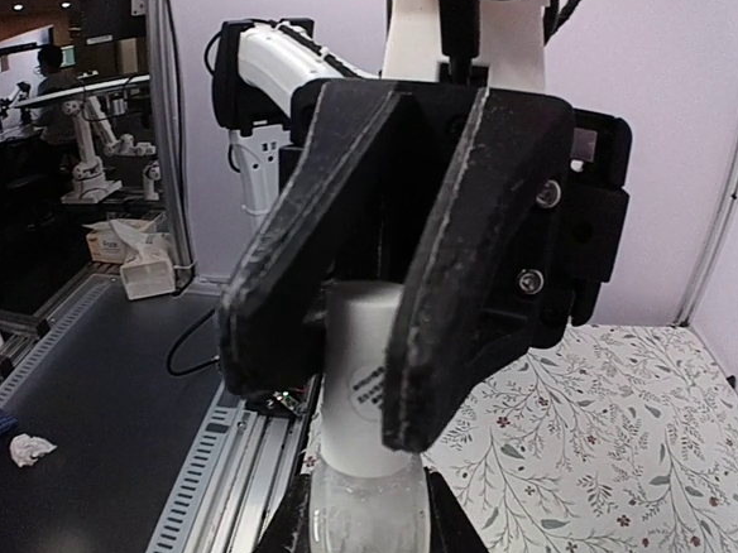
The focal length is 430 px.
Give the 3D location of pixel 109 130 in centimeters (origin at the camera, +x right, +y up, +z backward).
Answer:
(-74.2, 41.6, -102.9)

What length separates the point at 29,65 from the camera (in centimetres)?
259.7

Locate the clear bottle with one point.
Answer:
(362, 525)

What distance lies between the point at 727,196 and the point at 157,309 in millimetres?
1084

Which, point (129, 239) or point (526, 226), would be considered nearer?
point (526, 226)

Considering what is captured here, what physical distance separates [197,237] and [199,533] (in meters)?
0.535

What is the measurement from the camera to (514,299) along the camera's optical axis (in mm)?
96

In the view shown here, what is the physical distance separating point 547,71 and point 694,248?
0.472 meters

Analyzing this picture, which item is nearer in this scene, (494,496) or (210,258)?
(494,496)

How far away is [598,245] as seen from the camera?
10.6cm

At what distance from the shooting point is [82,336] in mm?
620

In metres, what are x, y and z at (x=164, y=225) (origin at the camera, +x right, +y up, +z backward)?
(-0.432, 0.108, -0.839)

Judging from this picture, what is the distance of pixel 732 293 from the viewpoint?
61.2cm

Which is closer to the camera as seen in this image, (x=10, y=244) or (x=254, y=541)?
(x=254, y=541)

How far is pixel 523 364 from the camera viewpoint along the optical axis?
0.625m

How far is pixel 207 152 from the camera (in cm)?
67.4

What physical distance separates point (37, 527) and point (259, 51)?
0.563 metres

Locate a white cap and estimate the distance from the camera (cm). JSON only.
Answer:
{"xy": [363, 350], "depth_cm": 6.0}

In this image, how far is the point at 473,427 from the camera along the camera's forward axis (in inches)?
20.46
